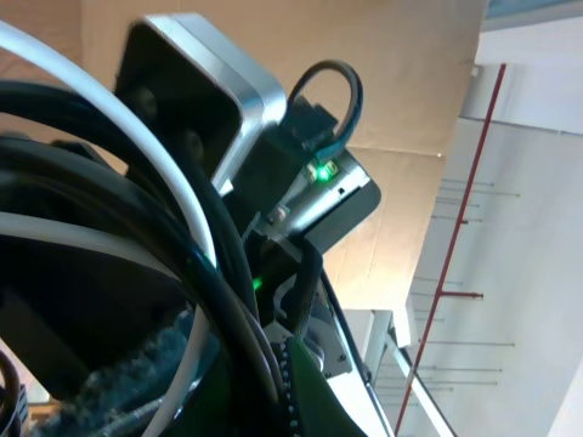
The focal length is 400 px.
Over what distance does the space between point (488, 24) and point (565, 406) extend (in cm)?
222.8

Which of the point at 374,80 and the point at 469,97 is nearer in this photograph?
the point at 374,80

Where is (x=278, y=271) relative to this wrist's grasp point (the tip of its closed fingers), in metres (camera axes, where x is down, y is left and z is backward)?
(-0.005, 0.000, -0.118)

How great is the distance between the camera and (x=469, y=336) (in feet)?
12.27

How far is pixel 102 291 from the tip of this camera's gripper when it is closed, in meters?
0.06

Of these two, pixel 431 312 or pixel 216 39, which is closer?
pixel 216 39

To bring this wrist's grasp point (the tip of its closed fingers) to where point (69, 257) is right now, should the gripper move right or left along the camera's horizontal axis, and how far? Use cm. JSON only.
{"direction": "left", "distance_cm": 6.6}

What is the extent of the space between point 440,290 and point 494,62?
187.4cm

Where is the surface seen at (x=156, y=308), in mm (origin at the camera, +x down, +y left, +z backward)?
(29, 43, -123)

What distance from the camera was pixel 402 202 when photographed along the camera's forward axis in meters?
0.94

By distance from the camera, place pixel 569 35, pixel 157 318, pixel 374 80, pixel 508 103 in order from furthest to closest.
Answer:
pixel 508 103 > pixel 569 35 > pixel 374 80 > pixel 157 318

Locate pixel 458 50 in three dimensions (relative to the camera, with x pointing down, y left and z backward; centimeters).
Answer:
(-34.1, -33.7, -82.0)

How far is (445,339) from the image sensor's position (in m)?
3.71

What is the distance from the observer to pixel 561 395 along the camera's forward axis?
2664 mm

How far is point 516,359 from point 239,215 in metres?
3.80

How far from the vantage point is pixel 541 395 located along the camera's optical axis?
2976mm

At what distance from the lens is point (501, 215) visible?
134.20 inches

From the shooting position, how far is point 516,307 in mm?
3294

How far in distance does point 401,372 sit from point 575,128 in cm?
253.0

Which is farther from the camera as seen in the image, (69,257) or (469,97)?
(469,97)

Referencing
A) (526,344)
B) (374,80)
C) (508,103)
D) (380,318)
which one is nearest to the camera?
(374,80)

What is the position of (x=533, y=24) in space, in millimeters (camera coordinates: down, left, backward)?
(-712, -887, -1500)

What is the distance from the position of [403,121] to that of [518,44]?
1.51 metres

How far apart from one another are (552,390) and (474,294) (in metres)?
0.95

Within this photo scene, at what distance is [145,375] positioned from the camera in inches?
4.51

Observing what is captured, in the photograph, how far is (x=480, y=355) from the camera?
3642 mm

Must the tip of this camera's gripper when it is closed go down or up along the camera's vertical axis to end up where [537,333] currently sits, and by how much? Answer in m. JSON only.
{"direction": "down", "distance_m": 0.829}
